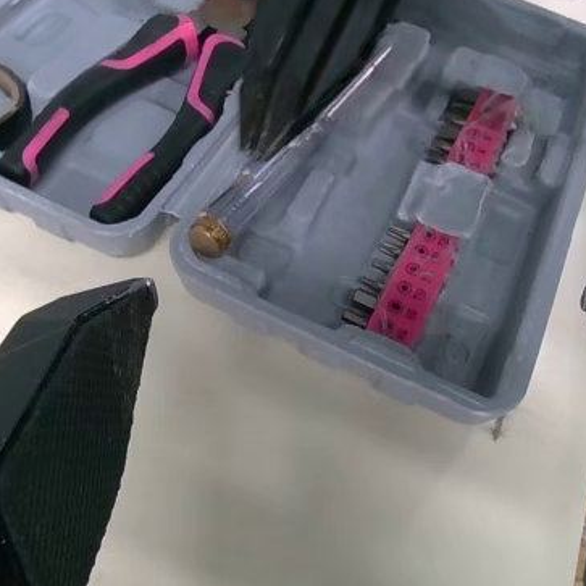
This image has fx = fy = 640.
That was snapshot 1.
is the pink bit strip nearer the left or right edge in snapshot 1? right
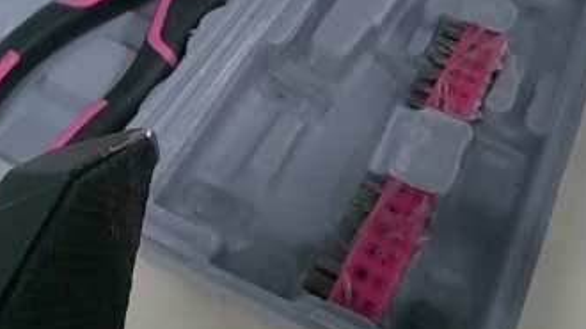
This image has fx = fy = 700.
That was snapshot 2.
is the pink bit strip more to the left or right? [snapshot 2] right
